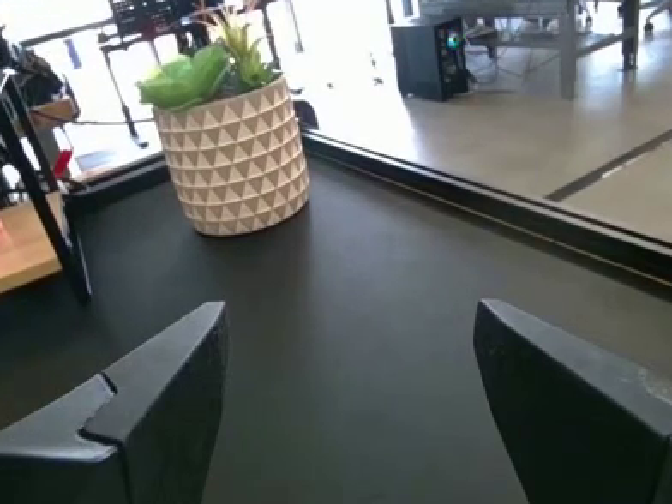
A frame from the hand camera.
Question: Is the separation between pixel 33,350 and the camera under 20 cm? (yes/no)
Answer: no

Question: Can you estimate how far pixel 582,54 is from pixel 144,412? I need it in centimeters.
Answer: roughly 341.6 cm

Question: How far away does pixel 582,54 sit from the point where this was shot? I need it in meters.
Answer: roughly 3.012 m

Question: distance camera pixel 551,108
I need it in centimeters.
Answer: roughly 290.9 cm

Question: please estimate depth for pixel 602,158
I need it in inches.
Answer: roughly 90.7 in

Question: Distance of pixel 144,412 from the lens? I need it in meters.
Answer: roughly 0.065 m

